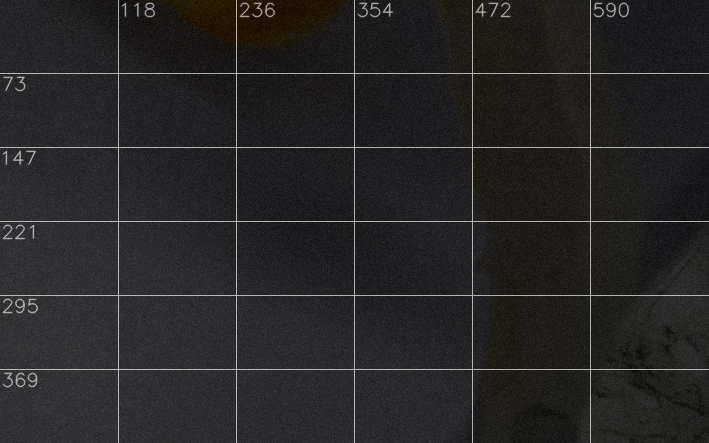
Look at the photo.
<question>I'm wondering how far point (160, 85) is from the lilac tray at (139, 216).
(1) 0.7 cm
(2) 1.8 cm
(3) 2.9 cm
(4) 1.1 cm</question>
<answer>3</answer>
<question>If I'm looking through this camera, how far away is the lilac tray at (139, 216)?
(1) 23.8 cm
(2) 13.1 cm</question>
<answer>2</answer>
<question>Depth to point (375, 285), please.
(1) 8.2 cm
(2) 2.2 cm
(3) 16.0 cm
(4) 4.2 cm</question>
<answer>3</answer>
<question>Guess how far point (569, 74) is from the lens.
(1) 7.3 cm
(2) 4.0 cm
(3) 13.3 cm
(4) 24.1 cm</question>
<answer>1</answer>
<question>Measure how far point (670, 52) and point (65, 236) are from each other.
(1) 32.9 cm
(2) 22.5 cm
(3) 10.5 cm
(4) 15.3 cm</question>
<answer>4</answer>
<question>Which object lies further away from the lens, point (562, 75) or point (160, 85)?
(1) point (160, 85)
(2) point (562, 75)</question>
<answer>1</answer>
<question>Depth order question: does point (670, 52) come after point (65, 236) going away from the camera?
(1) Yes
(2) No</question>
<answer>1</answer>
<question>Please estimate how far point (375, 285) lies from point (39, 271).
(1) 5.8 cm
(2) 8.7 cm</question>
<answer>2</answer>
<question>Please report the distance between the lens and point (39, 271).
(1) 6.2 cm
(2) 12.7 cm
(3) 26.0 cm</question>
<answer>2</answer>
